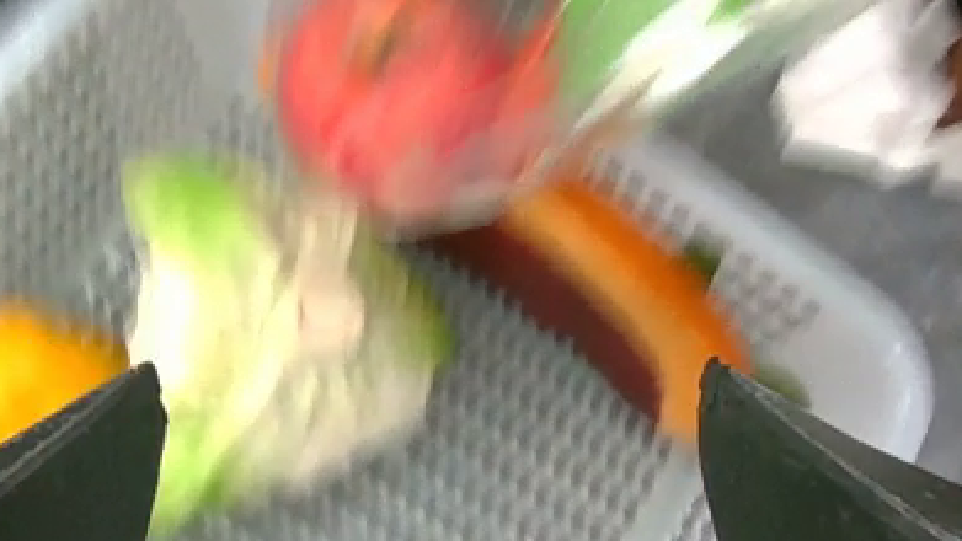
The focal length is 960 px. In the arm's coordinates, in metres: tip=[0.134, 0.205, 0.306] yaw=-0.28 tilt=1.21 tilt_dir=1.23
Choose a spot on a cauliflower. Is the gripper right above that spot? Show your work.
Cauliflower: at (286, 328)
Where the gripper would land: (329, 534)
Offset right in the image ≈ -0.022 m
Offset up in the image ≈ 0.061 m
Image right, in the arm's axes = (cos(yaw), sin(yaw)) = (cos(-0.28), sin(-0.28)) = (0.961, -0.276)
Image up, in the arm's axes = (-sin(yaw), cos(yaw)) = (0.276, 0.961)
Move = offset right × image right + offset up × image up = -0.022 × (0.961, -0.276) + 0.061 × (0.276, 0.961) = (-0.004, 0.065) m
Goal = tip + move = (0.134, 0.205) + (-0.004, 0.065) = (0.130, 0.270) m
Distance to move = √((-0.004)² + 0.065²) = 0.065 m
Lined up (within 0.02 m)? 0.065 ≥ 0.02, so no
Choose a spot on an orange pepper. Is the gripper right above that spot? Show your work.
Orange pepper: at (15, 372)
Where the gripper would land: (329, 534)
Offset right in the image ≈ -0.114 m
Offset up in the image ≈ 0.047 m
Image right, in the arm's axes = (cos(yaw), sin(yaw)) = (cos(-0.28), sin(-0.28)) = (0.961, -0.276)
Image up, in the arm's axes = (-sin(yaw), cos(yaw)) = (0.276, 0.961)
Move = offset right × image right + offset up × image up = -0.114 × (0.961, -0.276) + 0.047 × (0.276, 0.961) = (-0.097, 0.077) m
Goal = tip + move = (0.134, 0.205) + (-0.097, 0.077) = (0.037, 0.282) m
Distance to move = √((-0.097)² + 0.077²) = 0.124 m
Lined up (within 0.02 m)? 0.124 ≥ 0.02, so no
